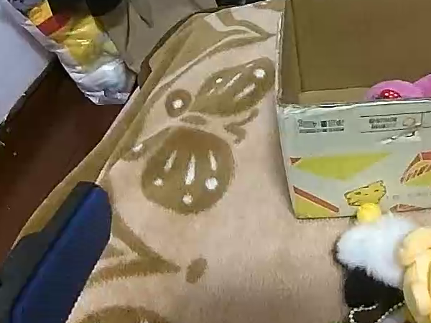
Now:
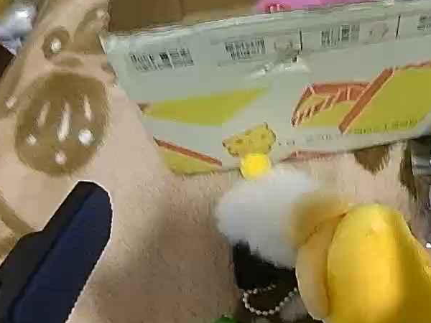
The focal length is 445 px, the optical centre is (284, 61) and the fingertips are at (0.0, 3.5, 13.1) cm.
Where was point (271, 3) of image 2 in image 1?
[385, 89]
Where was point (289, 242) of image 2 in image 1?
[398, 267]
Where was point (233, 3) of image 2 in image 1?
[348, 86]
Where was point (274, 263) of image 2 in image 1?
[385, 282]
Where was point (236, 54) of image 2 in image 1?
[375, 126]
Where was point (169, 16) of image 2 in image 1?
[294, 92]
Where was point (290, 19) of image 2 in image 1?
[417, 104]
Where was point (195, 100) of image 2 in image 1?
[335, 158]
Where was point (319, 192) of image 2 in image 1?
[421, 231]
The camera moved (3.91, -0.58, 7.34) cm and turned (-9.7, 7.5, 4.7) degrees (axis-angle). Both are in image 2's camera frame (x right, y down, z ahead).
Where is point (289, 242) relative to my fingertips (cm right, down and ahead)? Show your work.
In image 1: (398, 267)
Lens distortion: too large to triangulate
Depth ≈ 17.7 cm
Right of the camera ≈ 0.2 cm
Down from the camera ≈ 7.7 cm
From the fingertips = (right, down, depth) - fingertips = (0.2, 7.7, 17.7) - (0.0, 3.5, 13.1) = (0.2, 4.2, 4.6) cm
Between the fingers? no
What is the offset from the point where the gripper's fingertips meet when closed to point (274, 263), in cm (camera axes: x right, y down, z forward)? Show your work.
In image 1: (385, 282)
Lens distortion: too large to triangulate
Depth ≈ 18.1 cm
Right of the camera ≈ -0.5 cm
Down from the camera ≈ 8.8 cm
From the fingertips = (right, down, depth) - fingertips = (-0.5, 8.8, 18.1) - (0.0, 3.5, 13.1) = (-0.5, 5.3, 5.0) cm
Between the fingers? no
